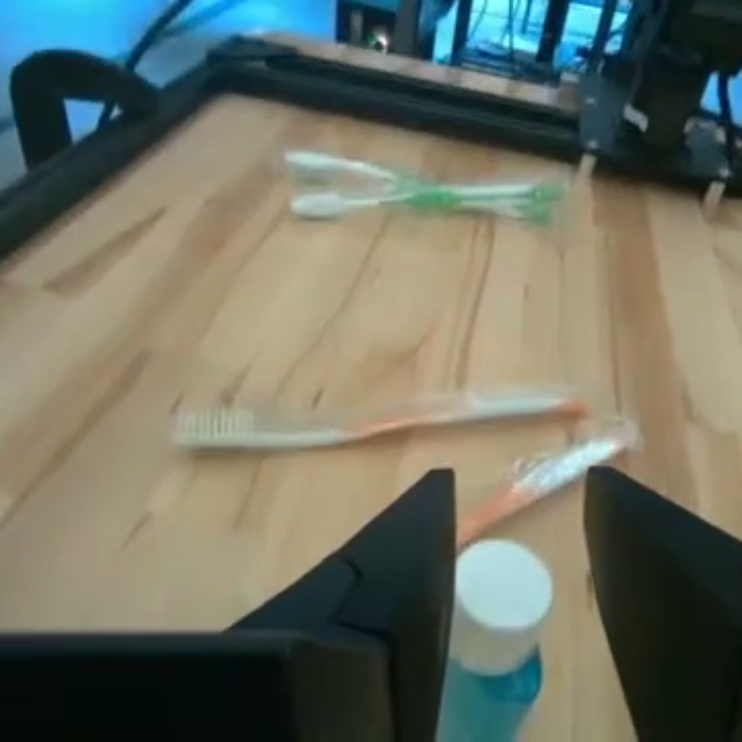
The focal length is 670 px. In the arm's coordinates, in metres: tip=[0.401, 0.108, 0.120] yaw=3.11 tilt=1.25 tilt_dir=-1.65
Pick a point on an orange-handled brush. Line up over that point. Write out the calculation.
Orange-handled brush: pixel (369, 423)
Where the gripper would land: (484, 641)
Error right in the image ≈ -0.038 m
Error up in the image ≈ 0.144 m
Image right, in the arm's axes = (cos(yaw), sin(yaw)) = (cos(3.11), sin(3.11)) = (-1.000, 0.032)
Image up, in the arm's axes = (-sin(yaw), cos(yaw)) = (-0.032, -1.000)
Move = error right · image right + error up · image up = -0.038 · (-1.000, 0.032) + 0.144 · (-0.032, -1.000) = (0.033, -0.145) m
Target = tip + move = (0.401, 0.108) + (0.033, -0.145) = (0.434, -0.037) m
Length of the move = √(0.033² + (-0.145)²) = 0.149 m
Lined up to begin with (within 0.02 m)? 0.149 ≥ 0.02, so no
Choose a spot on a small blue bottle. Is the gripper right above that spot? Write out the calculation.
Small blue bottle: pixel (499, 617)
Where the gripper would land: (484, 641)
Error right in the image ≈ 0.002 m
Error up in the image ≈ 0.004 m
Image right, in the arm's axes = (cos(yaw), sin(yaw)) = (cos(3.11), sin(3.11)) = (-1.000, 0.032)
Image up, in the arm's axes = (-sin(yaw), cos(yaw)) = (-0.032, -1.000)
Move = error right · image right + error up · image up = 0.002 · (-1.000, 0.032) + 0.004 · (-0.032, -1.000) = (-0.002, -0.004) m
Target = tip + move = (0.401, 0.108) + (-0.002, -0.004) = (0.399, 0.104) m
Length of the move = √((-0.002)² + (-0.004)²) = 0.004 m
Lined up (within 0.02 m)? 0.004 < 0.02, so yes
